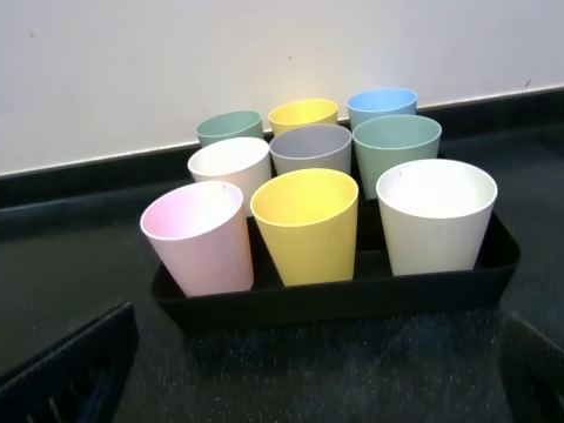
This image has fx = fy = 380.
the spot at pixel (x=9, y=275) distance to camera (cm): 42
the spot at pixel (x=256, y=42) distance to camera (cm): 44
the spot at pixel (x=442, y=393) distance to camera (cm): 22
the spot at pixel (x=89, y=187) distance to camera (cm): 55
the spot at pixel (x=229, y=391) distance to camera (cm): 25
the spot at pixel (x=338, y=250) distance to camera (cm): 27
